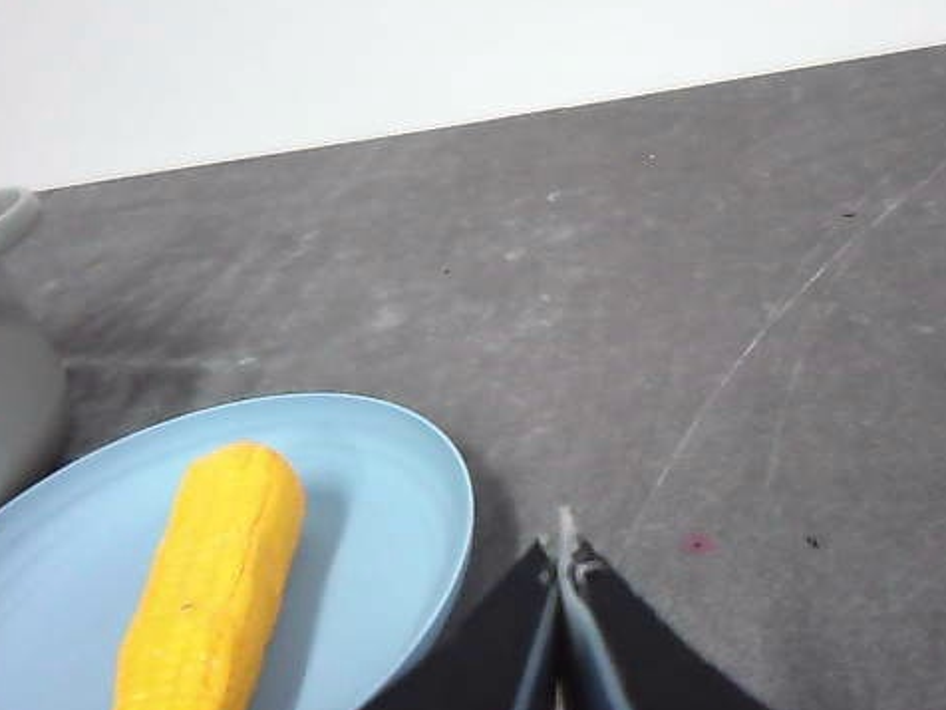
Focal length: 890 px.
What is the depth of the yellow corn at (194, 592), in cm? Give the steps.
Actual span ≈ 3.9 cm
Edges: (150, 579), (275, 618)
Apparent span = sqrt((275 - 150)^2 + (618 - 579)^2) = 131 px
Depth = focal length * actual span / apparent span = 890 * 3.9 / 131 = 26.5 cm
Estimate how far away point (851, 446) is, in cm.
32.5
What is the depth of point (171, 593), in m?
0.265
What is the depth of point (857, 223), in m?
0.470
